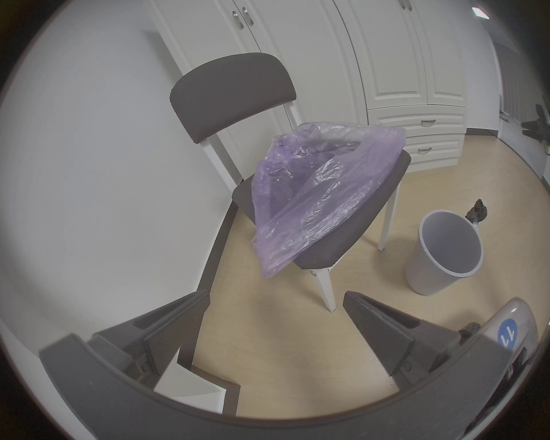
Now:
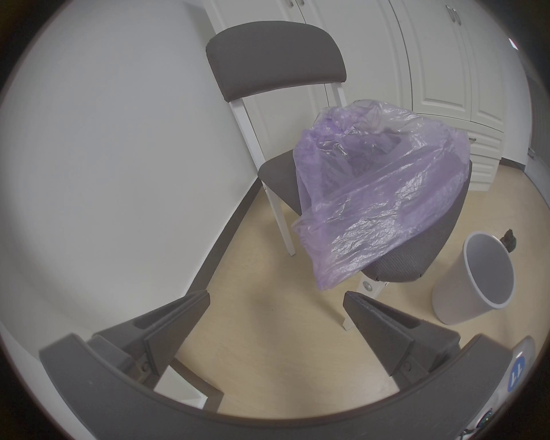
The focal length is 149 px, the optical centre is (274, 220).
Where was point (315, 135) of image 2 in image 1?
[267, 165]
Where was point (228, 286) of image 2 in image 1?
[226, 292]
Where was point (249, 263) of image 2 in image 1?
[241, 269]
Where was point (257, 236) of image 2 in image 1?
[245, 244]
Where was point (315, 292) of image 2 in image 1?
[301, 284]
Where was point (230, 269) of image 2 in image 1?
[226, 278]
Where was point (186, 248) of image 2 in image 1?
[184, 266]
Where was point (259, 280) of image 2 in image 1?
[252, 282]
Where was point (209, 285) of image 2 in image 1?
[210, 295]
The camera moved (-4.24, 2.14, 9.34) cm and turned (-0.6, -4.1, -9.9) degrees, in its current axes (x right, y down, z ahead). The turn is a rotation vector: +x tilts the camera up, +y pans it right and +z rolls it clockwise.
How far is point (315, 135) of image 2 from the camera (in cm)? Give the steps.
Match in image 1: (267, 165)
Lens distortion: too large to triangulate
Depth ≈ 23.9 cm
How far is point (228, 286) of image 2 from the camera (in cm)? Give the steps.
Match in image 1: (226, 292)
Lens distortion: too large to triangulate
Depth ≈ 63.1 cm
